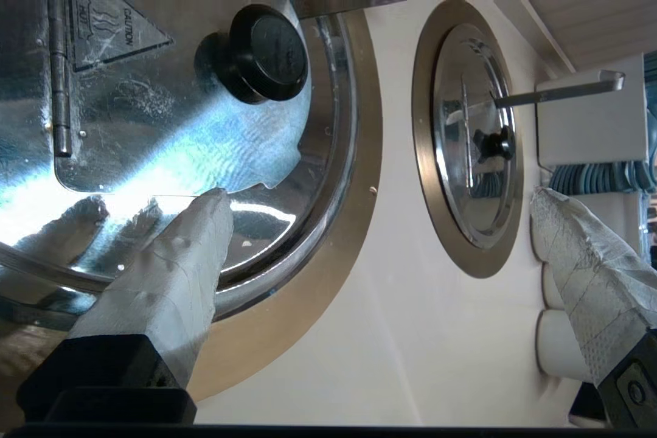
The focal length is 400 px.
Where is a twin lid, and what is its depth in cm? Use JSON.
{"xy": [467, 140], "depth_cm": 41.5}
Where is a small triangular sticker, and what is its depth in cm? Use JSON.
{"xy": [114, 33], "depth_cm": 15.2}
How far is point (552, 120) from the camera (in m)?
0.66
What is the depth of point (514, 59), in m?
0.56
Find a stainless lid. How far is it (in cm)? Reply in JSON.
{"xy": [173, 140], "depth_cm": 16.9}
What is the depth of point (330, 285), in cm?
23.7
